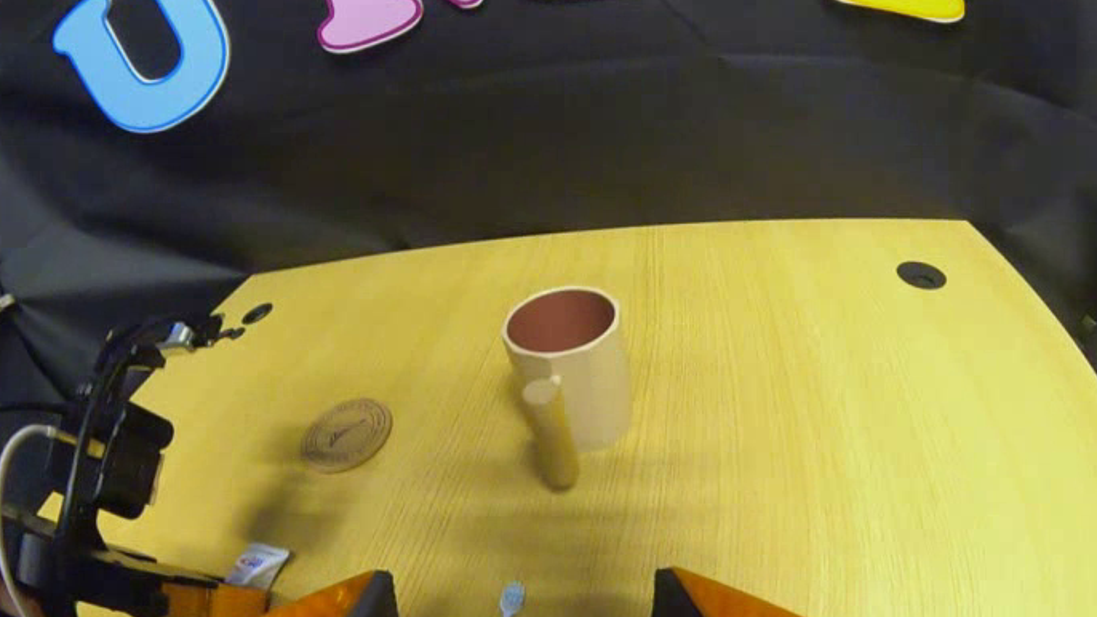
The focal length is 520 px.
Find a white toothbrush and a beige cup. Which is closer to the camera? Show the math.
White toothbrush: pixel (517, 590), depth ≈ 27.6 cm
Beige cup: pixel (558, 331), depth ≈ 36.4 cm
Depths: 27.6 < 36.4
Closer: white toothbrush
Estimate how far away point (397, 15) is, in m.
0.396
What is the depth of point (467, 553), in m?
0.308
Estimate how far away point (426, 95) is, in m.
0.481
